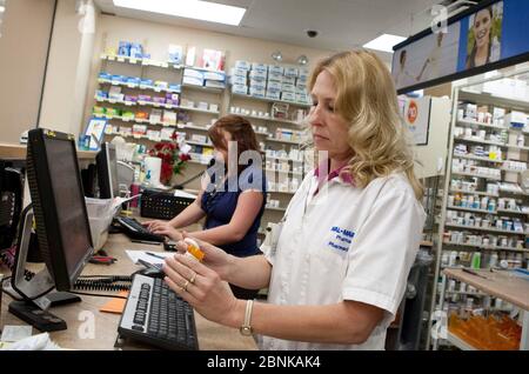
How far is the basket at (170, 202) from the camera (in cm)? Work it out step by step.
Edge pixels: (139, 197), (192, 202)
Actual size ~ 38.3 cm
Size in pixels = sqrt((192 - 139)**2 + (202 - 197)**2) = 53 px
Focal length ~ 450 px
Depth = focal length * actual size / size in pixels = 450 * 38.3 / 53 = 325.2 cm
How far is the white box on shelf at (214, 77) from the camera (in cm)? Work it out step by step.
Edge pixels: (203, 75), (225, 76)
Actual size ~ 32.3 cm
Size in pixels = sqrt((225 - 203)**2 + (76 - 75)**2) = 22 px
Depth = focal length * actual size / size in pixels = 450 * 32.3 / 22 = 660.7 cm
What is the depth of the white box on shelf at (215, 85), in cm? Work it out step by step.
Edge pixels: (204, 83), (225, 85)
Actual size ~ 30.8 cm
Size in pixels = sqrt((225 - 204)**2 + (85 - 83)**2) = 21 px
Depth = focal length * actual size / size in pixels = 450 * 30.8 / 21 = 660.0 cm
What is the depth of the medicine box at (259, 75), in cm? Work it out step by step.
Edge pixels: (249, 75), (267, 75)
Actual size ~ 26.4 cm
Size in pixels = 267 - 249 = 18 px
Depth = focal length * actual size / size in pixels = 450 * 26.4 / 18 = 660.0 cm
